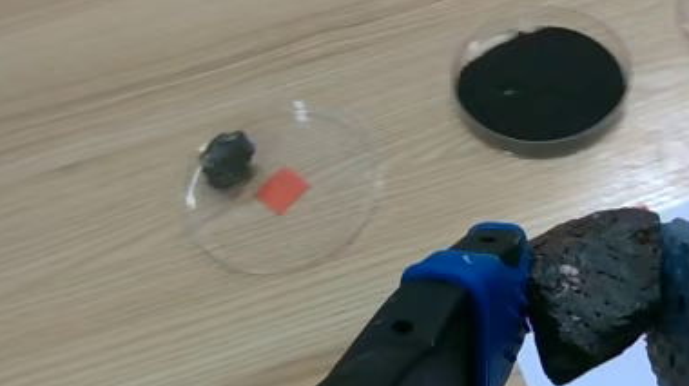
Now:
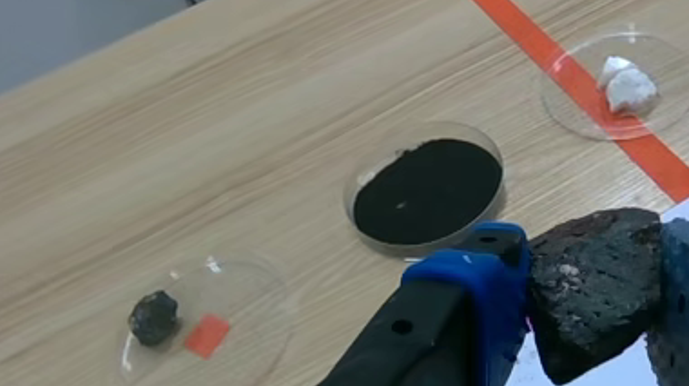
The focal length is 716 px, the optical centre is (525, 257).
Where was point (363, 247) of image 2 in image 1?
[463, 129]
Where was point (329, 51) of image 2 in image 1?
out of view
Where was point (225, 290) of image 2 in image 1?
[306, 144]
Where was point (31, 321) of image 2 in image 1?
[90, 133]
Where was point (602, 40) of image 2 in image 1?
out of view
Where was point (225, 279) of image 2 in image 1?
[308, 132]
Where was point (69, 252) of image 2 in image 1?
[136, 65]
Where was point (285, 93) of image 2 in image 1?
out of view
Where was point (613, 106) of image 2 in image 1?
out of view
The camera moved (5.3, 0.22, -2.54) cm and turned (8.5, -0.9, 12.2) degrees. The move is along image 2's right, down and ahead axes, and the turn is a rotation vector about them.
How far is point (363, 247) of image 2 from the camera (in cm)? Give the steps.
Same point in image 1: (463, 129)
Lens distortion: small
Without the rotation = (463, 129) rotated by (-8.5, 0.9, -12.2) degrees = (461, 250)
Disparity in x = 461 - 363 = 98 px
Pixels from centre = 461 - 525 = -64 px
Depth = (focal length * move right - pixels from centre * move ahead) / disparity = (716 * 5.3 - (-64) * (-2.54)) / 98 = (3794.8 - 162.56) / 98 = 3632.24 / 98 = 37.1 cm
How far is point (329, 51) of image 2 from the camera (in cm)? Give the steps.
Same point in image 1: out of view, so can't triangulate
Estimated depth ~ 47.8 cm
